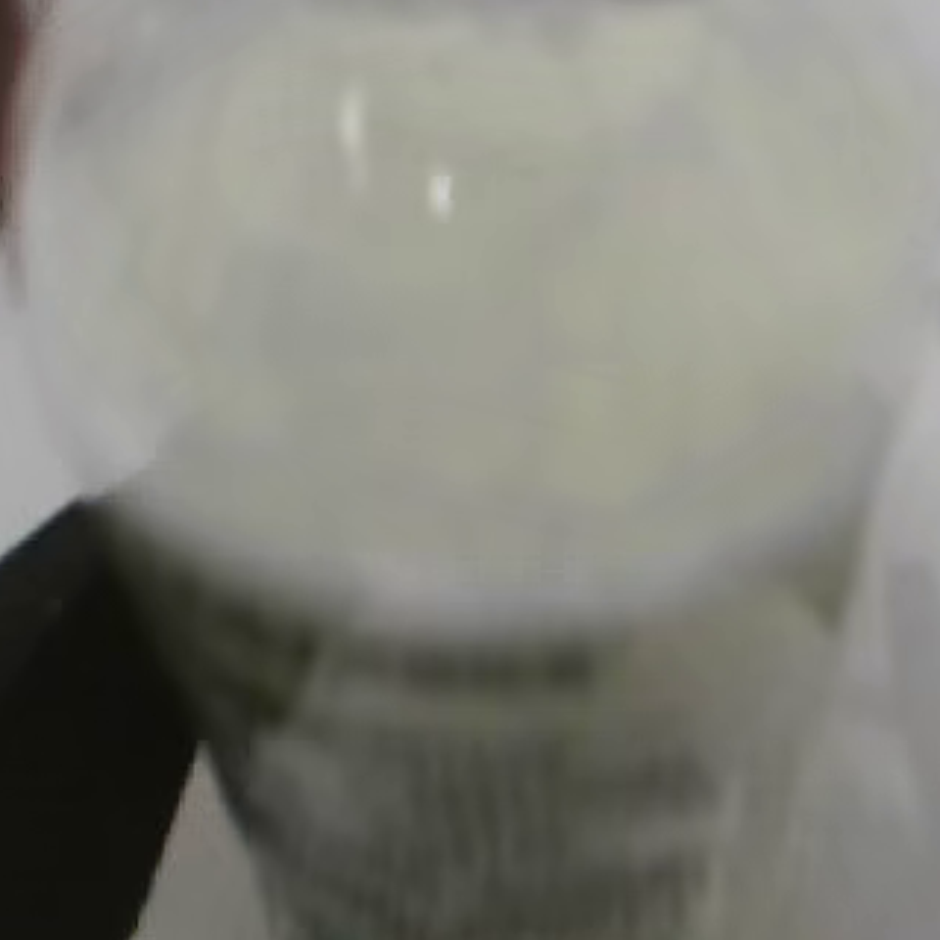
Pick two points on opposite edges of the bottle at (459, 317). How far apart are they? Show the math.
True span ≈ 12.1 cm
Endpoints: (27, 317), (923, 317)
Span in pixels = 923 - 27 = 896 px
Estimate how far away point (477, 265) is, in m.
0.201
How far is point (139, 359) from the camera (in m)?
0.189
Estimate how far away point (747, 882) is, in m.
0.146
